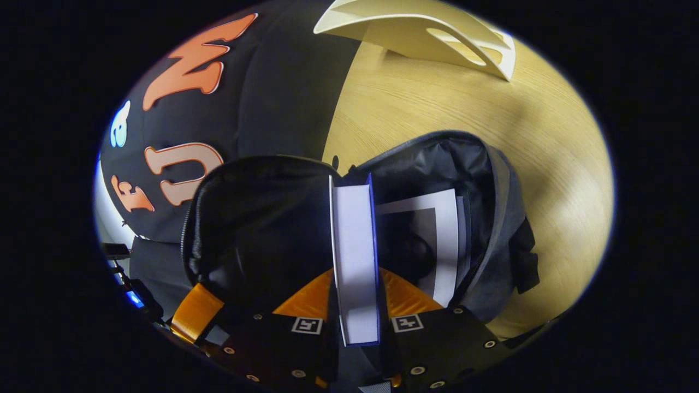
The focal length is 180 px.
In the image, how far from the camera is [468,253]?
0.155 metres

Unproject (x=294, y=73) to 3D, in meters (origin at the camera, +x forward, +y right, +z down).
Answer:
(0.349, -0.162, -0.413)

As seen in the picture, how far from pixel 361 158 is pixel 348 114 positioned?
0.582 feet

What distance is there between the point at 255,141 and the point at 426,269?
584mm

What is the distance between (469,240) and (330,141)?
0.566m

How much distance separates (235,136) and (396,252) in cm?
55.3

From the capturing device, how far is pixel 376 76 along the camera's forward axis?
302 mm

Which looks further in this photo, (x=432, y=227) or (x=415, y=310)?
(x=432, y=227)

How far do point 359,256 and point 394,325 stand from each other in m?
0.072

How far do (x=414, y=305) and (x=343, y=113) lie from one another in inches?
21.68

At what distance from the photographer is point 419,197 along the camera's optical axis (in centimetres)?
21.3

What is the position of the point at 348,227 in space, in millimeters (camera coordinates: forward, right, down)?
(135, -2, 23)

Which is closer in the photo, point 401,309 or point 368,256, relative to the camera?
point 401,309

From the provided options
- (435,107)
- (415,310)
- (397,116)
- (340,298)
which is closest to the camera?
(415,310)

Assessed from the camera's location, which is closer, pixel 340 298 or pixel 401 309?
pixel 401 309

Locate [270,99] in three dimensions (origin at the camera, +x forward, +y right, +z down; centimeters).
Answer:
(38.6, -23.6, -33.5)

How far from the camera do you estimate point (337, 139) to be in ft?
1.762

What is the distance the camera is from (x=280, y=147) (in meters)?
0.544

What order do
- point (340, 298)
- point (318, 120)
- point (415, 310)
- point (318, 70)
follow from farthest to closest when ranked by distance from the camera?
point (318, 120) → point (318, 70) → point (340, 298) → point (415, 310)

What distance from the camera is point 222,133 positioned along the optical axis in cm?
38.0

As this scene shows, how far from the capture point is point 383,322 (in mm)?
69

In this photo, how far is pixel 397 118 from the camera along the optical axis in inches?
10.85

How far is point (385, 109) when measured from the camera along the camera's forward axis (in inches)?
11.80
